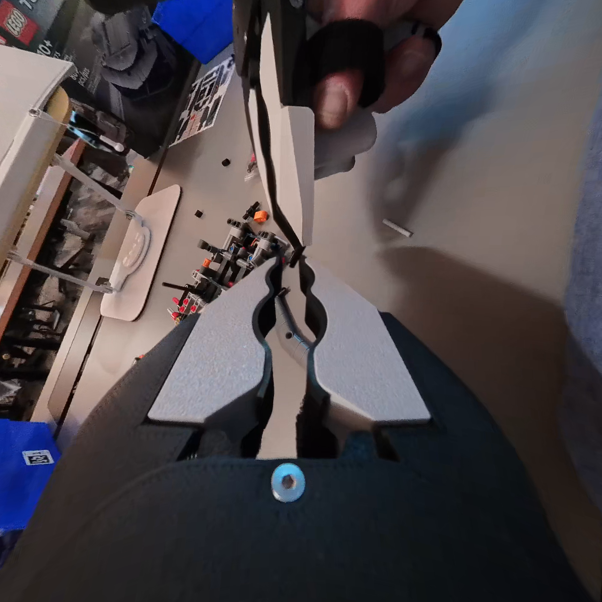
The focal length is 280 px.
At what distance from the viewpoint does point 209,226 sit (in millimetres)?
345

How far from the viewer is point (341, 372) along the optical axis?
7.5cm

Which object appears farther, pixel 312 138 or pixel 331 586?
pixel 312 138

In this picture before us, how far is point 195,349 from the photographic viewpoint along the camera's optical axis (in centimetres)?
8.0

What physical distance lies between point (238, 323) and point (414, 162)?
0.606ft

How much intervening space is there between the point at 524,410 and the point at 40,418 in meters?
0.719

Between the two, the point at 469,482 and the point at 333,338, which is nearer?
the point at 469,482

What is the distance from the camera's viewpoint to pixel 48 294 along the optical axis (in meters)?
3.675

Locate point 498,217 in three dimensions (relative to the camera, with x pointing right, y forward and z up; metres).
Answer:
(0.111, 0.161, 0.048)

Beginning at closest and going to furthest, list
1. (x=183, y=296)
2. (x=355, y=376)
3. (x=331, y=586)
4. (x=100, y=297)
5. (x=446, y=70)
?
(x=331, y=586) → (x=355, y=376) → (x=446, y=70) → (x=183, y=296) → (x=100, y=297)

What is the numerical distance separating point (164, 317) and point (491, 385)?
337 millimetres

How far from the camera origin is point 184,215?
39.6 centimetres

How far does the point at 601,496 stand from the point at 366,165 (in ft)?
0.731

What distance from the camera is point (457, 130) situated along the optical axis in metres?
0.188

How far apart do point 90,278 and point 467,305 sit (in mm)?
689

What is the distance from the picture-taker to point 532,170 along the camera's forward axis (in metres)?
0.157

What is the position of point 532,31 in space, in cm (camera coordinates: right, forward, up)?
(14.7, 17.6, 17.1)

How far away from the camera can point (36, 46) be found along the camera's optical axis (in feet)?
1.265

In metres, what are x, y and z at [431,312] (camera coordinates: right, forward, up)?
(0.076, 0.169, -0.006)

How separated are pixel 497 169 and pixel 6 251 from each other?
1.524 ft

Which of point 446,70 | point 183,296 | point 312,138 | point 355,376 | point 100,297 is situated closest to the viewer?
point 355,376

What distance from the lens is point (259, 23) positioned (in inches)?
5.06

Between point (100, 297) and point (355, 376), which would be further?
point (100, 297)
